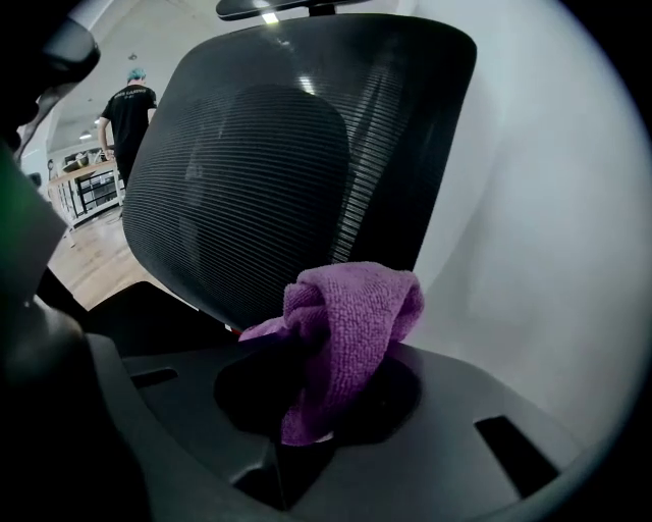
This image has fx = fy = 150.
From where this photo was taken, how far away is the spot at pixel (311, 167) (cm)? Estimated at 11.3 centimetres.
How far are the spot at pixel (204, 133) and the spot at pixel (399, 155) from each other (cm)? They're about 20.5 centimetres apart.
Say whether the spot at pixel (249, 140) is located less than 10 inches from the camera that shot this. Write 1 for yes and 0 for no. 1
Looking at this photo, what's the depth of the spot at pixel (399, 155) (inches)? It's roughly 3.7 inches from the lens.
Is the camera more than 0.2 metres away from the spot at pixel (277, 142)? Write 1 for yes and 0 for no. 0
